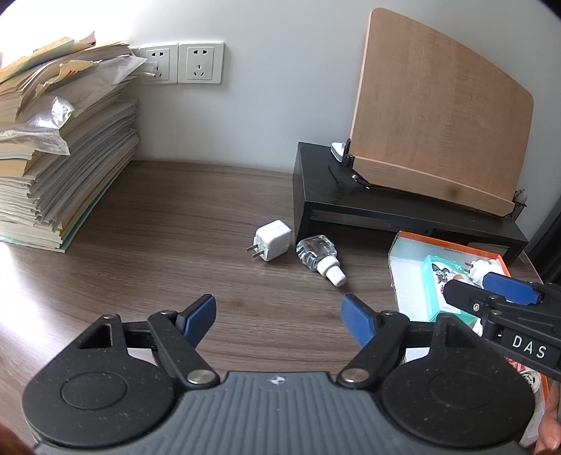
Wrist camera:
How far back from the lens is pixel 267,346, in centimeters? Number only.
25.4
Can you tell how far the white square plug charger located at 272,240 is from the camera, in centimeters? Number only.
31.5
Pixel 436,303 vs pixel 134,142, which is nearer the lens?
pixel 436,303
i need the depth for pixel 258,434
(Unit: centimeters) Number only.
4.1
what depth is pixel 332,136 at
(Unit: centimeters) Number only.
47.1
